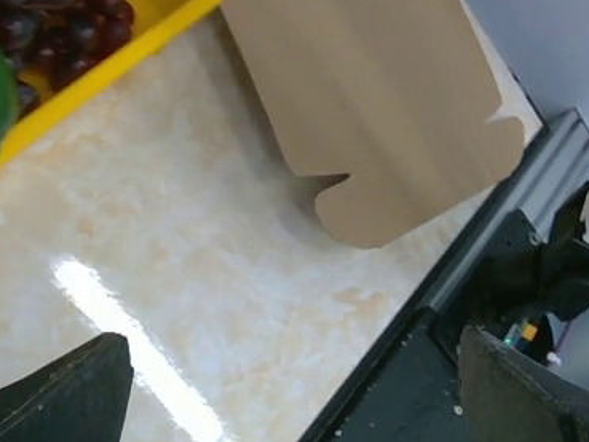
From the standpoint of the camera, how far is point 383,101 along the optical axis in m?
0.48

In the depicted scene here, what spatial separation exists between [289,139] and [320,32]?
8.7 centimetres

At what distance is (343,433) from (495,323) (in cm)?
19.6

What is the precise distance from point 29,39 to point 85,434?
28.4cm

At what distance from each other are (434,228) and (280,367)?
0.22m

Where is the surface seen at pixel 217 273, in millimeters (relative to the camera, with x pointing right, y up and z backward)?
(-54, -38, -439)

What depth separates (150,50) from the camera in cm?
39.1

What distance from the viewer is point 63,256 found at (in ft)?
1.25

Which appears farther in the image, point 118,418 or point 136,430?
point 136,430

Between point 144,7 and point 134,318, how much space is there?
0.22 meters

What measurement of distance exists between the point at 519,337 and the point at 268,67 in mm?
358

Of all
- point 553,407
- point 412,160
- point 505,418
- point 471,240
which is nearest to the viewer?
point 553,407

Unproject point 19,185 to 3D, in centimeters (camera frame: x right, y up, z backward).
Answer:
(-16.7, 2.1, -37.9)

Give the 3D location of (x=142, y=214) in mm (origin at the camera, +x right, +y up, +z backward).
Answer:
(-102, 4, -420)

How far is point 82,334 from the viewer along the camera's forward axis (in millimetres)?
374

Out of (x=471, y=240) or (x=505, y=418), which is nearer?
(x=505, y=418)

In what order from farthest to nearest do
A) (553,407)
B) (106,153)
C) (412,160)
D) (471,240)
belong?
(471,240) → (412,160) → (106,153) → (553,407)

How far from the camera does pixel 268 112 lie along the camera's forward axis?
18.68 inches

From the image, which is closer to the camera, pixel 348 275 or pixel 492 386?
pixel 492 386

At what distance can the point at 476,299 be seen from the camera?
1.864 ft

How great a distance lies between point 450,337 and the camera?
54.1cm

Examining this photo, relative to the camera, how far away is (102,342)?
0.439ft

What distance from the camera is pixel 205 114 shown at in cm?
47.2
